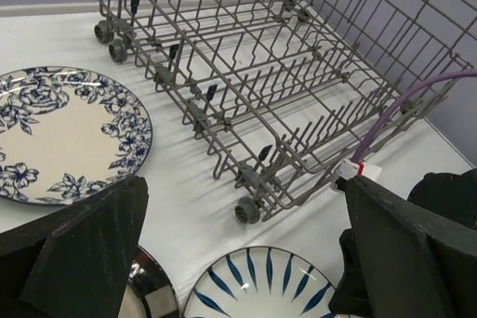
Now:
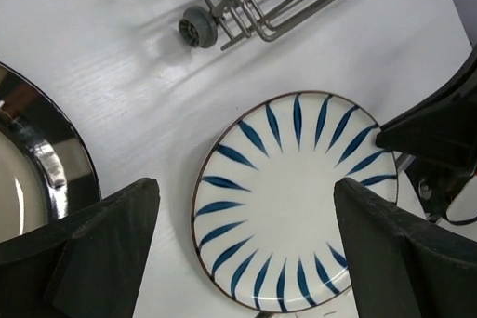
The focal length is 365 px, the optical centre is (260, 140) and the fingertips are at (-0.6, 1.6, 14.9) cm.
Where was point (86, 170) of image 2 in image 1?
[174, 308]
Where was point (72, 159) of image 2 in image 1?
[166, 300]
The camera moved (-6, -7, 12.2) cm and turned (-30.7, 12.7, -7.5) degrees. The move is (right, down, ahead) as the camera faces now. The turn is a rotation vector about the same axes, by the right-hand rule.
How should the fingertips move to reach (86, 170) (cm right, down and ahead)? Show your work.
Match in image 1: (174, 308)
Lens distortion: small
Without the rotation = (174, 308) rotated by (30.7, -12.7, 7.5) degrees = (84, 88)
Shift in y = 88 - 170 = -82 px
Pixels from centre = 88 - 140 = -52 px
Depth = (focal length * move down - pixels from centre * move ahead) / shift = (365 * (-7) - (-52) * 12.2) / (-82) = (-2555 - (-634.4)) / (-82) = -1920.6 / (-82) = 23.4 cm
Right of the camera = (x - centre x) * depth / focal length = (86 - 260) * 23.4 / 365 = -11.2 cm
Down from the camera = (y - centre y) * depth / focal length = (170 - 140) * 23.4 / 365 = 1.9 cm
Offset = (right, down, depth) - fingertips = (-11.2, 1.9, 23.4) - (-0.6, 1.6, 14.9) = (-10.6, 0.3, 8.5) cm
If I closed now, would that point be between the fingertips? no
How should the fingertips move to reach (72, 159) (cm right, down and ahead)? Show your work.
Match in image 1: (166, 300)
Lens distortion: small
Without the rotation = (166, 300) rotated by (30.7, -12.7, 7.5) degrees = (74, 80)
Shift in y = 80 - 159 = -79 px
Pixels from centre = 80 - 140 = -60 px
Depth = (focal length * move down - pixels from centre * move ahead) / shift = (365 * (-7) - (-60) * 12.2) / (-79) = (-2555 - (-732)) / (-79) = -1823 / (-79) = 23.1 cm
Right of the camera = (x - centre x) * depth / focal length = (72 - 260) * 23.1 / 365 = -11.9 cm
Down from the camera = (y - centre y) * depth / focal length = (159 - 140) * 23.1 / 365 = 1.2 cm
Offset = (right, down, depth) - fingertips = (-11.9, 1.2, 23.1) - (-0.6, 1.6, 14.9) = (-11.3, -0.4, 8.2) cm
If I closed now, would that point be between the fingertips? no
